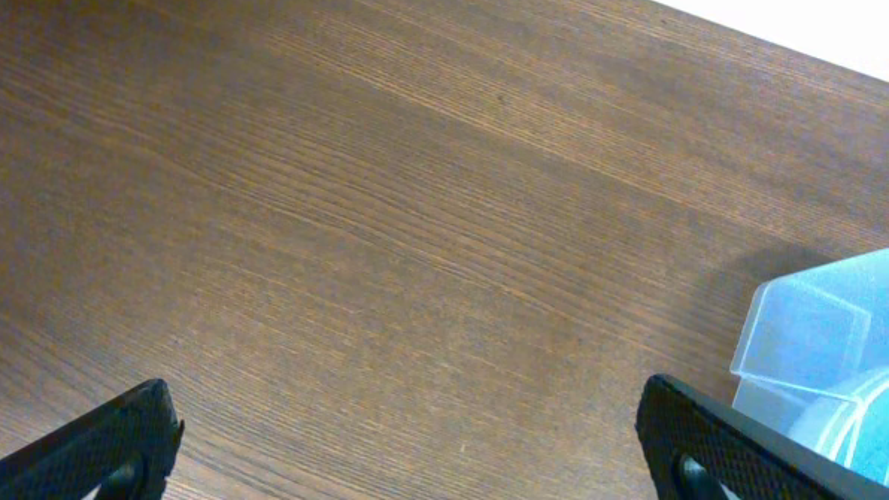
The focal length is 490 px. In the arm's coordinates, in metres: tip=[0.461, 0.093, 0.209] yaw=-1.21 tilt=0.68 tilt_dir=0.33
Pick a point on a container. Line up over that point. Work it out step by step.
Container: at (810, 358)
Where the gripper would land: (402, 363)
Error right in the image ≈ 0.260 m
Error up in the image ≈ 0.004 m
Image right, in the arm's axes = (cos(yaw), sin(yaw)) = (cos(-1.21), sin(-1.21)) = (0.353, -0.936)
Image up, in the arm's axes = (-sin(yaw), cos(yaw)) = (0.936, 0.353)
Move = error right * image right + error up * image up = 0.260 * (0.353, -0.936) + 0.004 * (0.936, 0.353) = (0.096, -0.242) m
Goal = tip + move = (0.461, 0.093) + (0.096, -0.242) = (0.557, -0.149) m
Distance to move = sqrt(0.096^2 + (-0.242)^2) = 0.260 m
Lined up to begin with (within 0.02 m)? 0.260 >= 0.02, so no
